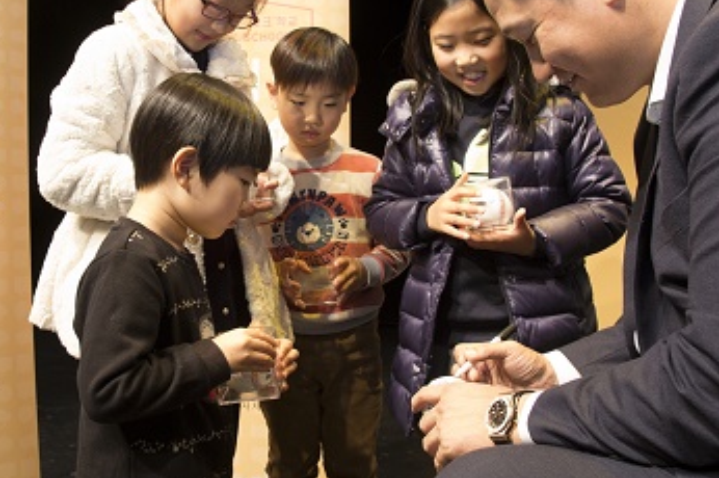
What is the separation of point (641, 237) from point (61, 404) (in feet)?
13.2

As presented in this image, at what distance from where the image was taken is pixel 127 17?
1999mm

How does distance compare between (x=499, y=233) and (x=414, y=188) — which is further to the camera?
(x=414, y=188)

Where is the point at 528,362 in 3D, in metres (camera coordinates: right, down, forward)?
(0.27, 0.19, 1.53)

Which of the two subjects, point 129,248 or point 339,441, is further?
point 339,441

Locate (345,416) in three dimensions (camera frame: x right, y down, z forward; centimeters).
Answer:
(-4, 46, 246)

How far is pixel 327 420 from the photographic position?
2.48 metres

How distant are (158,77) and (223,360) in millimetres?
771

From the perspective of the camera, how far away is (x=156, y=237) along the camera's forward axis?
1.55m

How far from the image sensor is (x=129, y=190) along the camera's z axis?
71.5 inches

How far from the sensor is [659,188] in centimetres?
121

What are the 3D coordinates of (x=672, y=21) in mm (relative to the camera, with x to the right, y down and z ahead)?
(412, -288, 1263)

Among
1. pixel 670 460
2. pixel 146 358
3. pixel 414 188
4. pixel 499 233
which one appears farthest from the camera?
pixel 414 188

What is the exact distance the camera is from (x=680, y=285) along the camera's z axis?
1.21 m

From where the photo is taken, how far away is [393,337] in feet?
22.6

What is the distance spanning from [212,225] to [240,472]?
162 centimetres

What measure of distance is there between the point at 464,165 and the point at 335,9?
1181 mm

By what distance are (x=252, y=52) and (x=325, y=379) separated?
47.4 inches

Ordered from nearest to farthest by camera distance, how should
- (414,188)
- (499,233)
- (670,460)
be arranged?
(670,460) < (499,233) < (414,188)

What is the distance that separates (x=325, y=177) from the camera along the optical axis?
8.25 ft

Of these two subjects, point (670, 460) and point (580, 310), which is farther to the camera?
point (580, 310)

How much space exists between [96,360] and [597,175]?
1209mm

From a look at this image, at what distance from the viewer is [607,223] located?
81.7 inches
